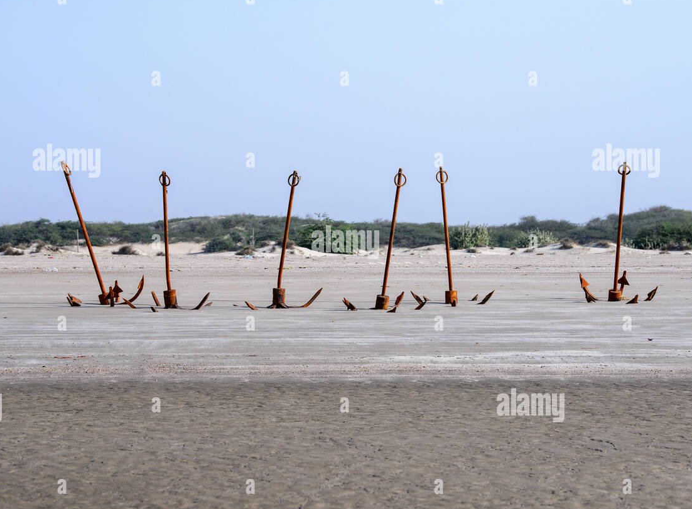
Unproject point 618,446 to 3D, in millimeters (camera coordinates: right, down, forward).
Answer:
(1645, 1158, 4877)

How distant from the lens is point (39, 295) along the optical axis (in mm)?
17980

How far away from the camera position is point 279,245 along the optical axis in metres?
44.6

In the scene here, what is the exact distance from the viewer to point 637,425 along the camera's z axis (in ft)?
17.8

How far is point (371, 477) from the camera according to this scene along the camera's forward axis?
14.0 ft

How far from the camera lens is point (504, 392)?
6616 mm

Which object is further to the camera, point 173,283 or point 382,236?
point 382,236

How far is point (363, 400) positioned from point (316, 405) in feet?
1.37

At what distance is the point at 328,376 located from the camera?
24.6 ft

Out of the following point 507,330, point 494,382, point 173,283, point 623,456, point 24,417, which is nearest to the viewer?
point 623,456

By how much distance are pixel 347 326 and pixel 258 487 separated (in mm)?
7599

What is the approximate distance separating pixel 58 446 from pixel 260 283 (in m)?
17.8

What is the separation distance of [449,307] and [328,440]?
9763mm

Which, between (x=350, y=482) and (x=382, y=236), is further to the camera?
(x=382, y=236)

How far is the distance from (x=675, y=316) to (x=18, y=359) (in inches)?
380

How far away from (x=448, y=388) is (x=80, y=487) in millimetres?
3538

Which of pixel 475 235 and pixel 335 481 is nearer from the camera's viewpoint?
pixel 335 481

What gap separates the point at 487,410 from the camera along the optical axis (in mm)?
5939

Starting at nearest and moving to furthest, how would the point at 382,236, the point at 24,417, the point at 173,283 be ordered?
the point at 24,417, the point at 173,283, the point at 382,236

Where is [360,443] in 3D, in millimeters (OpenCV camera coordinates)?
(87, 1165, 4985)

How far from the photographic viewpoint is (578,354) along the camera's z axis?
8.81 m

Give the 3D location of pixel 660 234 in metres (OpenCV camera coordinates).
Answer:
(19.48, -1.24, 50.33)

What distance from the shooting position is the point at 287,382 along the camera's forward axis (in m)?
7.17
